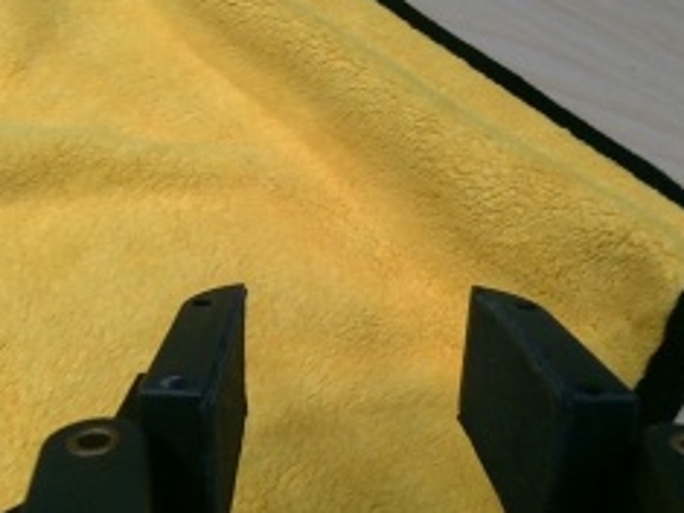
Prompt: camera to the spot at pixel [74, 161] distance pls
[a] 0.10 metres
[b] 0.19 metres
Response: [b]

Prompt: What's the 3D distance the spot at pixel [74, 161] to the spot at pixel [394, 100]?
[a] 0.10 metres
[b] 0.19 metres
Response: [a]

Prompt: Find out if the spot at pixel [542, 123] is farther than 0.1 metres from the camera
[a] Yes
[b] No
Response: [a]

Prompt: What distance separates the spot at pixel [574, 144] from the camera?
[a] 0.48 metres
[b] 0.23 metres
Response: [b]

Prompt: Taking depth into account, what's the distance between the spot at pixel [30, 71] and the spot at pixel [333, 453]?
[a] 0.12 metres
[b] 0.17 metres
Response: [b]

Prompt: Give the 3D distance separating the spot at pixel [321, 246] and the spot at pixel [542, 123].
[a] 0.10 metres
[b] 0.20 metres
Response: [a]

